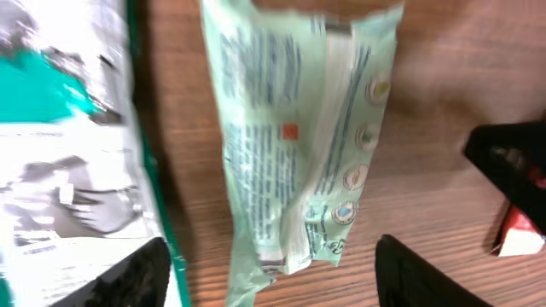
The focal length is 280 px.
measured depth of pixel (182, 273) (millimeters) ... 136
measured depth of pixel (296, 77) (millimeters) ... 104
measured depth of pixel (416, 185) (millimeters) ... 172
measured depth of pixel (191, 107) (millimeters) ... 117
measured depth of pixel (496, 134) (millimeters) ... 131
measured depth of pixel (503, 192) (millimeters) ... 126
